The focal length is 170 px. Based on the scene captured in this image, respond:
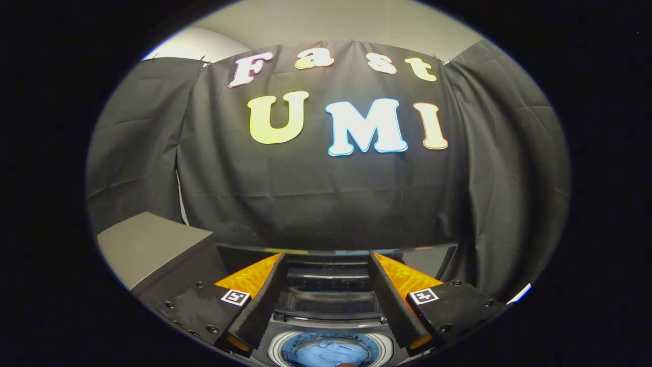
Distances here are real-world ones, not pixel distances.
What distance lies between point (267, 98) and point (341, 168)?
1.935ft

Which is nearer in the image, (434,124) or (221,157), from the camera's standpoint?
(434,124)

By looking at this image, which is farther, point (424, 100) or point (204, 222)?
point (204, 222)

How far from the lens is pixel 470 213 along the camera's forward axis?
0.58 metres

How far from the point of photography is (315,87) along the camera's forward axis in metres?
0.69

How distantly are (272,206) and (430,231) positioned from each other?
82.9 centimetres

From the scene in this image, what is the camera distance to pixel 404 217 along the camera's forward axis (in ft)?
2.40

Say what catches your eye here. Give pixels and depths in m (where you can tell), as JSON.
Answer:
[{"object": "white top-loading washing machine", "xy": [328, 300]}, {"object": "grey flat-topped box", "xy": [147, 244]}, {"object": "raised dark lid", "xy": [335, 246], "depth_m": 0.784}]

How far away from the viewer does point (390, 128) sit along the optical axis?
0.67 metres

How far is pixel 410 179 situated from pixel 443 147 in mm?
276

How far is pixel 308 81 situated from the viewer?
686mm

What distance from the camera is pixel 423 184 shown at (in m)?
0.70

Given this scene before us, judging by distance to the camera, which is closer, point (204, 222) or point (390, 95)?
point (390, 95)

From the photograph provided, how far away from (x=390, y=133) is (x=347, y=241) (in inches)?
24.29

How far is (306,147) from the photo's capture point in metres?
0.74

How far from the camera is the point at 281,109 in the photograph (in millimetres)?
722

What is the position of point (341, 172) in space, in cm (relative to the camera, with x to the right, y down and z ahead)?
(4.5, -9.1, 72.9)

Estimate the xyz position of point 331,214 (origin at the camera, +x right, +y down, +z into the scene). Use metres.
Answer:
(0.003, 0.124, 0.757)
